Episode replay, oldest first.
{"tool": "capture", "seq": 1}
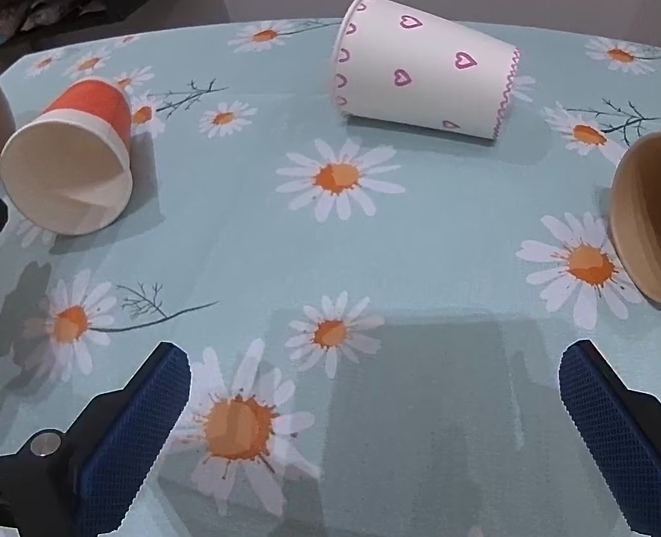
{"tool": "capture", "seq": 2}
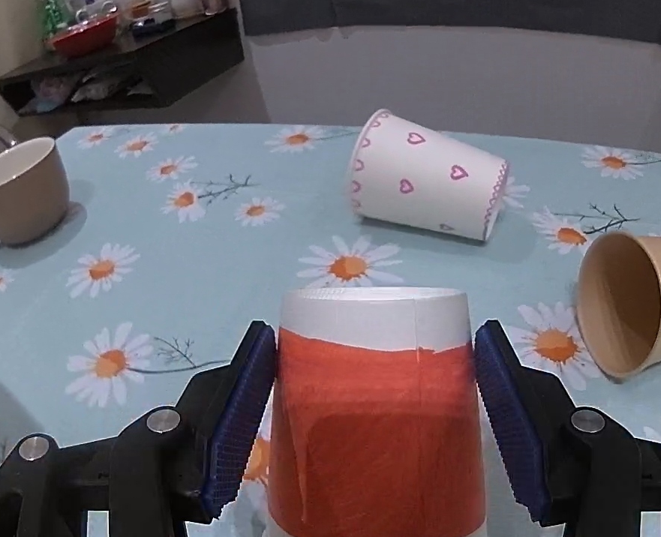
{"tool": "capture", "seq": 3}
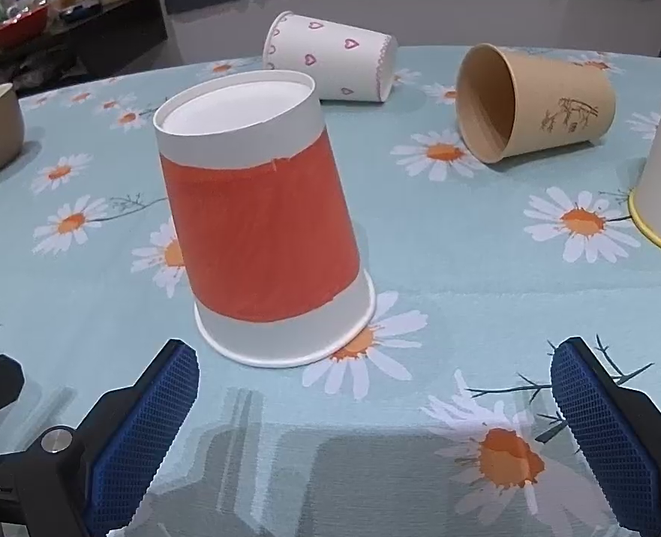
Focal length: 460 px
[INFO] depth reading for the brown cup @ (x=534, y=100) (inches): 8
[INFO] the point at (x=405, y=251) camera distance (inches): 8
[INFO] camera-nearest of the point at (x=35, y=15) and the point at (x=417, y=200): point at (x=417, y=200)
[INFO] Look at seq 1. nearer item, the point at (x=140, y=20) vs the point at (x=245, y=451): point at (x=245, y=451)
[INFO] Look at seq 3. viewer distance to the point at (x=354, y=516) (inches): 5
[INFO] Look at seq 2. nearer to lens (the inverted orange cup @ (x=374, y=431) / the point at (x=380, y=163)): inverted orange cup @ (x=374, y=431)
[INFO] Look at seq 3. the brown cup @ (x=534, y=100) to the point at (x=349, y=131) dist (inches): 5
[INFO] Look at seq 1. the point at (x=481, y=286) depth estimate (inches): 7
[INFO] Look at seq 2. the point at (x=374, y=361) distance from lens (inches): 4
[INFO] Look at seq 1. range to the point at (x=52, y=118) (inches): 8
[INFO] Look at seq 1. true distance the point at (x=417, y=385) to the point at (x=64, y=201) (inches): 8
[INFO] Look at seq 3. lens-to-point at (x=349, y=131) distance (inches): 12
